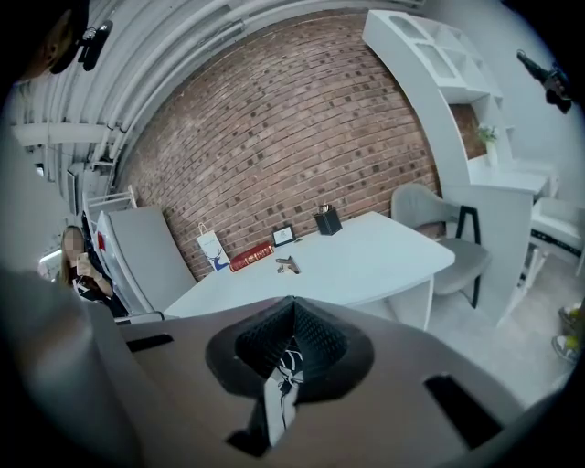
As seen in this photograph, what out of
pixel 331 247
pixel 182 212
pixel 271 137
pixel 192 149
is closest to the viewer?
pixel 331 247

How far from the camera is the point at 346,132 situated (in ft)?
2.211

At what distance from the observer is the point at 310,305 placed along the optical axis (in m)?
0.089

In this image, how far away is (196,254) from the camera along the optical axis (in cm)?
110.8

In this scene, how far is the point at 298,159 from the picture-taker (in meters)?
0.766

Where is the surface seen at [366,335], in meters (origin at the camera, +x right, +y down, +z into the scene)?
(0.035, 0.050, 0.052)

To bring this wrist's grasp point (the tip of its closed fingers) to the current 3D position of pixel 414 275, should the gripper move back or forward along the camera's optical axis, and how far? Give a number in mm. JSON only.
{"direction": "forward", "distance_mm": 120}

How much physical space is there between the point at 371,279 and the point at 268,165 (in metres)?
0.806

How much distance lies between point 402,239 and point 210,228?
1181 mm

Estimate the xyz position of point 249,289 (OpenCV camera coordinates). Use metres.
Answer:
(-0.165, 0.220, 0.486)

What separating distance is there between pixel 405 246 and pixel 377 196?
52.8 cm

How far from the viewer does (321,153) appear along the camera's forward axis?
2.410 feet

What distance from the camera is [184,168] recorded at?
899mm

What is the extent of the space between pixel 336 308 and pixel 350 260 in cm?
34.7

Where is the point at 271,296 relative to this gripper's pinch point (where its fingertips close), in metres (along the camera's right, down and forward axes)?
(-0.062, 0.147, 0.287)

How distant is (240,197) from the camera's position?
0.889 metres

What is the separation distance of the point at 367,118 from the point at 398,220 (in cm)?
63.6

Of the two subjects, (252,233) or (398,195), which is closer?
(398,195)

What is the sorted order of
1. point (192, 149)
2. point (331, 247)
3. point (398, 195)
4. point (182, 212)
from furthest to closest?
point (182, 212)
point (192, 149)
point (398, 195)
point (331, 247)

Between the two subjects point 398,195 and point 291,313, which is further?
point 398,195

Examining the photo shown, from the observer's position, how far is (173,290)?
86.0 cm

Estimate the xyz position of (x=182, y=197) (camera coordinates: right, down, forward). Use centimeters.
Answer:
(-95.0, -28.3, 97.4)

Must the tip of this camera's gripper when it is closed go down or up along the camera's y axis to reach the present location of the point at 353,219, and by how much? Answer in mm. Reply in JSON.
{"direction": "up", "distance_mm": 117}

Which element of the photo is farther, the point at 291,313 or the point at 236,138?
the point at 236,138

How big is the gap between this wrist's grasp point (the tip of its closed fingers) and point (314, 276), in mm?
313

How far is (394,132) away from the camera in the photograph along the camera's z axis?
61.6cm

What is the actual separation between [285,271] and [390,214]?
73.2cm
